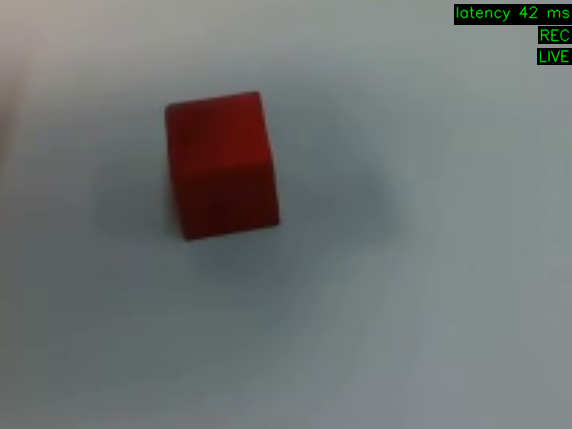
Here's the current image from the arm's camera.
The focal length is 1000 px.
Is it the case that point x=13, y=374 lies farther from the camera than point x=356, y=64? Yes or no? No
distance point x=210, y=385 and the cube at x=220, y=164 101 millimetres
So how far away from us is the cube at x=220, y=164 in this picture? 464 millimetres
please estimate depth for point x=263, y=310 472 millimetres
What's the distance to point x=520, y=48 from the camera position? 582 millimetres
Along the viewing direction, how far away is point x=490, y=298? 465 millimetres
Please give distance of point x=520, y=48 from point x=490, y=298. 185 millimetres
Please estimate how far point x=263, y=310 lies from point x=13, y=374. 115 millimetres
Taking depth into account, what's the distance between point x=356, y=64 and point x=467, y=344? 203 millimetres
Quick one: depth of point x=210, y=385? 446 millimetres
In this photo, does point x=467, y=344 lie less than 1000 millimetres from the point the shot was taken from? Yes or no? Yes
